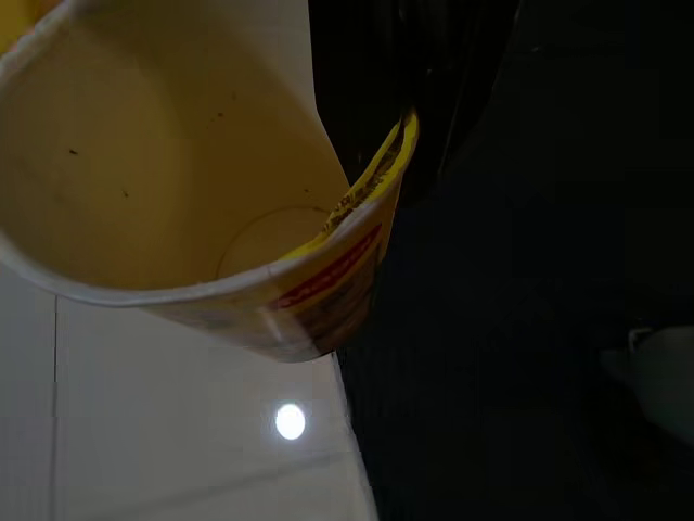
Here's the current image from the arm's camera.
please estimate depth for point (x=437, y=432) Somewhere near 46.1 cm.
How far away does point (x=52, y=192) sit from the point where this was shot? It's roughly 8.1 cm from the lens.
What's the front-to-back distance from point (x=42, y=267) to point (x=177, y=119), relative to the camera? About 5.0 cm.
